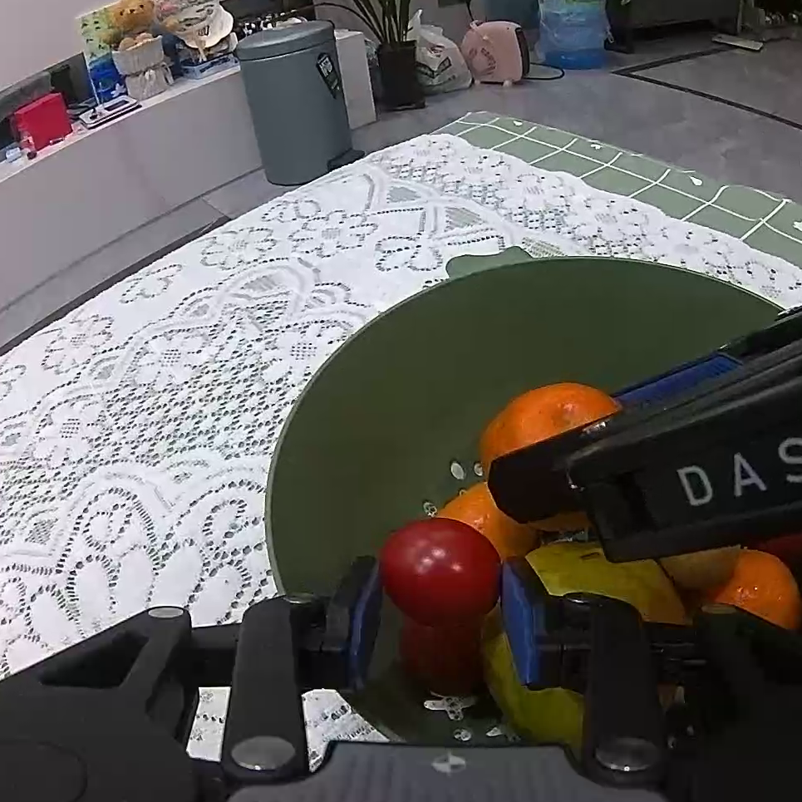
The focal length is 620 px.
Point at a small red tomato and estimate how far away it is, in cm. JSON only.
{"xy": [437, 566], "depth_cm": 14.3}
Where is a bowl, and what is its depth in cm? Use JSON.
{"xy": [377, 442], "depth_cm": 22.2}
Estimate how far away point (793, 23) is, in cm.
315.2
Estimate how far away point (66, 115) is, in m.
1.24
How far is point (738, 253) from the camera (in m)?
0.38
